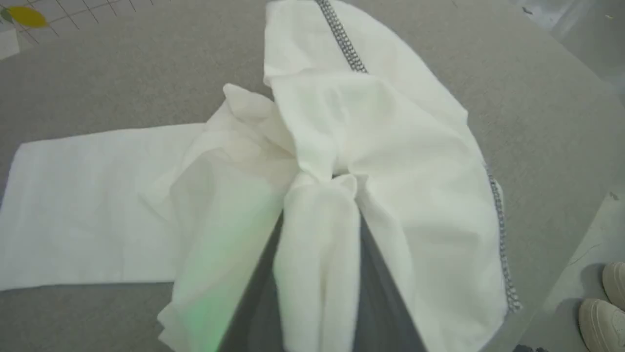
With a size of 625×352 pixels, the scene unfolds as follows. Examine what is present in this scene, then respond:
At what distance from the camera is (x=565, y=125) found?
0.807ft

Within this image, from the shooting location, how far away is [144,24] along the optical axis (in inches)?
8.33

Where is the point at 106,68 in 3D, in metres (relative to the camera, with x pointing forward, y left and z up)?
(0.184, 0.165, 0.079)

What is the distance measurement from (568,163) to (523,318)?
0.164m

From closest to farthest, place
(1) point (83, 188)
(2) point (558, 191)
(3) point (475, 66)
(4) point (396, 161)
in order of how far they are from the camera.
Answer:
(4) point (396, 161) < (1) point (83, 188) < (2) point (558, 191) < (3) point (475, 66)

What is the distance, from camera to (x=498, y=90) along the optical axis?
0.808 feet

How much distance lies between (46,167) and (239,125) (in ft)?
0.415

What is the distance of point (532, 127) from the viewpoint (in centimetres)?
23.6

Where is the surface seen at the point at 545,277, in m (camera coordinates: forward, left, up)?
(0.186, -0.192, -0.092)

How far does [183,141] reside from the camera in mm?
166

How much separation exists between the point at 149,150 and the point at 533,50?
1.444ft

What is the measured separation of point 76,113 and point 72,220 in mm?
80

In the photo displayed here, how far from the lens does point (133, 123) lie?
0.166 m

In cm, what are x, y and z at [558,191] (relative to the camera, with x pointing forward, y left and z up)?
(21.7, -23.5, -2.4)

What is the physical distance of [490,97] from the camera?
0.788 feet

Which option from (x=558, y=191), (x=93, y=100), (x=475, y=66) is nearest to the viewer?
(x=93, y=100)

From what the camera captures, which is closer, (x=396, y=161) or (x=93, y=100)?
(x=396, y=161)

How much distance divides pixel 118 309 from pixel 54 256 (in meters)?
0.049

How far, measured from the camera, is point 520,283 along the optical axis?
0.585 feet

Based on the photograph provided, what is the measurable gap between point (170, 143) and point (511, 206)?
0.277m

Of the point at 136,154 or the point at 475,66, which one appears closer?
the point at 136,154

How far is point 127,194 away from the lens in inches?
5.83
